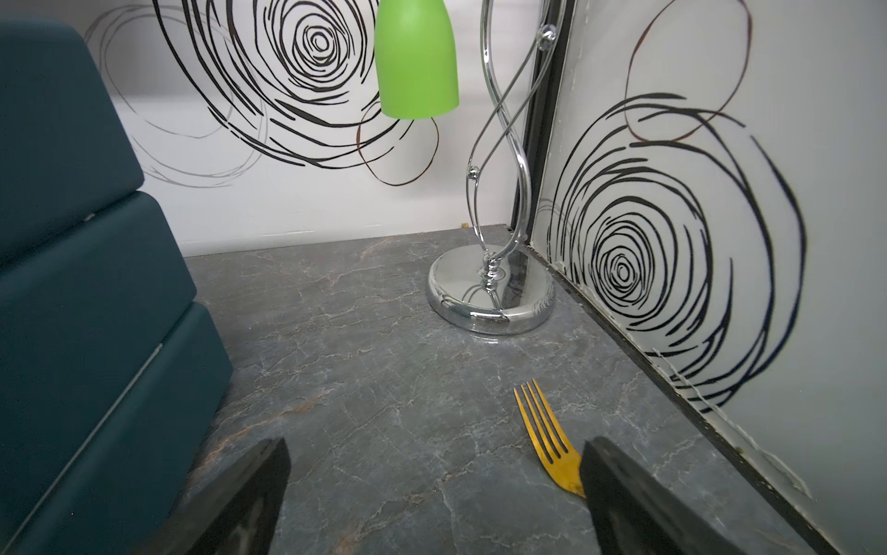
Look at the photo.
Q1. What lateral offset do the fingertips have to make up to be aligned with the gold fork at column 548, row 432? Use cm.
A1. Should be 8.0cm right.

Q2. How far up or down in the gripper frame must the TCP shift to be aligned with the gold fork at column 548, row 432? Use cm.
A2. Shift 10.5cm down.

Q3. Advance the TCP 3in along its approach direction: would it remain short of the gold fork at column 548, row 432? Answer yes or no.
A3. Yes.

